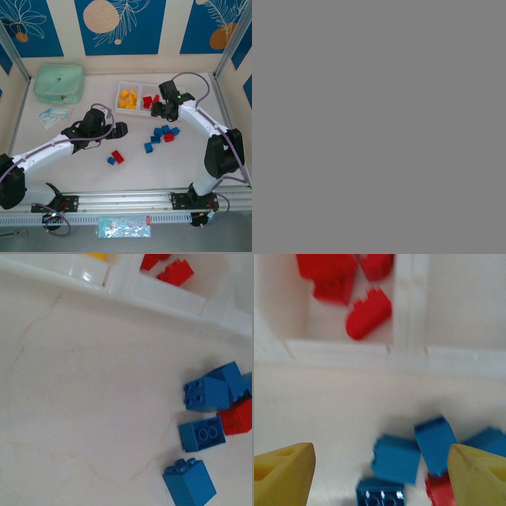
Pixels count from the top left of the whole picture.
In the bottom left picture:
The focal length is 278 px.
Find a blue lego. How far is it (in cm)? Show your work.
Pixel: (190, 483)
Opposite edges: (170, 493), (208, 475)
Size in pixels = sqrt((208 - 170)**2 + (493 - 475)**2) = 42 px
Real size ~ 4.2 cm
Depth = focal length * real size / size in pixels = 278 * 4.2 / 42 = 27.8 cm
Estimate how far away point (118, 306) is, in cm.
29.1
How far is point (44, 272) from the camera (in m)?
0.21
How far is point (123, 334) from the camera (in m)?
0.29
